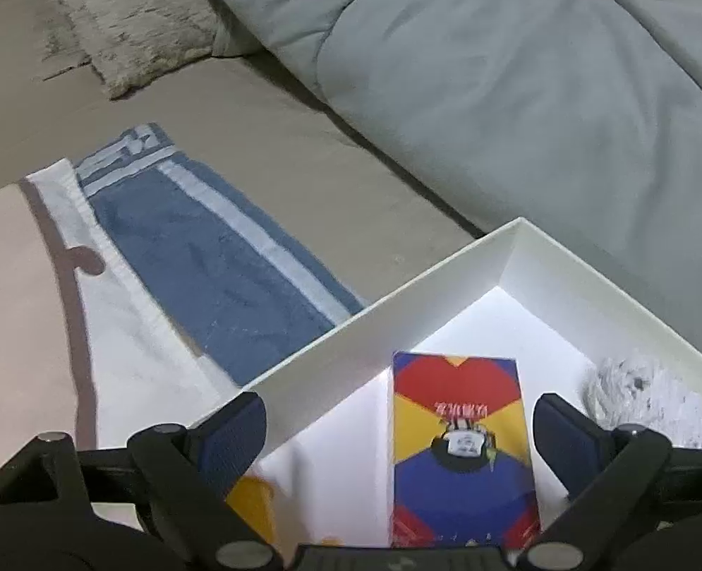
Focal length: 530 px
**Where in the image do you see the white box, and how far from the camera (in centimeters)? Answer in JSON.**
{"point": [329, 342], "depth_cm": 20.5}

**At which pixel can you see the colourful book, and how far away, in centimeters? Answer in JSON.**
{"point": [461, 442], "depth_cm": 20.8}

**Which one is closer to the lens, the folded blue towel at (217, 273) or the point at (497, 477), in this image? Answer in JSON.**
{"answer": "point at (497, 477)"}

